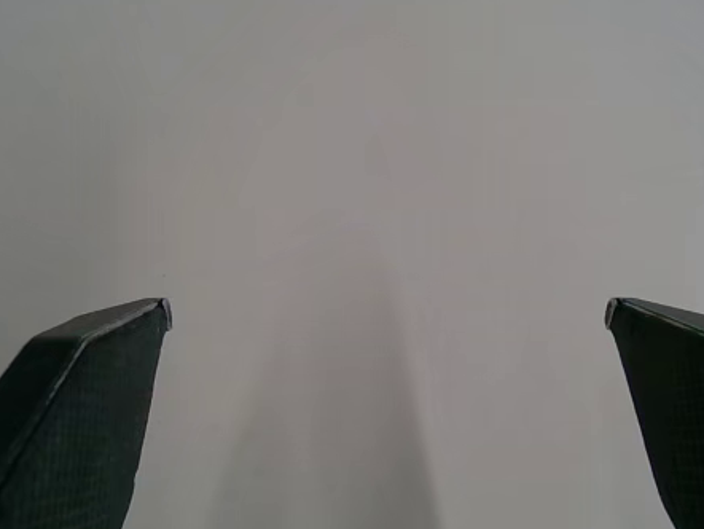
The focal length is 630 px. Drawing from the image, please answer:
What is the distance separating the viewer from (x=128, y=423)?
0.08 metres

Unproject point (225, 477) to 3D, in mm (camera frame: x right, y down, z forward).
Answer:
(-25, 43, 126)

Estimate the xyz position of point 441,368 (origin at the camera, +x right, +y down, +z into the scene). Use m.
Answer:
(0.023, 0.026, 0.156)

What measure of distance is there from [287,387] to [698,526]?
8.9cm

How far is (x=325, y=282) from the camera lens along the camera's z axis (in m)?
0.16

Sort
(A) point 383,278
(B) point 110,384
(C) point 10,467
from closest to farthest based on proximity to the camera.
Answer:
1. (C) point 10,467
2. (B) point 110,384
3. (A) point 383,278

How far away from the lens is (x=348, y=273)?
0.17 metres

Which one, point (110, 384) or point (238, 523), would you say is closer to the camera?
point (110, 384)

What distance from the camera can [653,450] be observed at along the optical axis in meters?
0.09

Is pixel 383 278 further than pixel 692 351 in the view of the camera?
Yes

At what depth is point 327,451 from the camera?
0.14 meters

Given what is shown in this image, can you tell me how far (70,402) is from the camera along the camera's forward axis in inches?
2.60

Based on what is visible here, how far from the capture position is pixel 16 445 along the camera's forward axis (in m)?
0.06

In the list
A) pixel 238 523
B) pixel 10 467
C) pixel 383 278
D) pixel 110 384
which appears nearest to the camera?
pixel 10 467

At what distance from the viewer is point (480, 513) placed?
13.7cm

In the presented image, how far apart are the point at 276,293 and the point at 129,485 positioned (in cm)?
7.6

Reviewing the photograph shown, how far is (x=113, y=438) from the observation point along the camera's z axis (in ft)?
0.26

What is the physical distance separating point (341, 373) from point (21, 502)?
9.6 centimetres

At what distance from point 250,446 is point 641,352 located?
0.262 feet

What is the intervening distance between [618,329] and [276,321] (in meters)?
0.08

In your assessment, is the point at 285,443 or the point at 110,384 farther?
the point at 285,443

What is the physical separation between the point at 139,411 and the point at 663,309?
0.08 m

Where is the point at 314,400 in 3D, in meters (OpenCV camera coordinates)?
(-0.008, 0.030, 0.142)
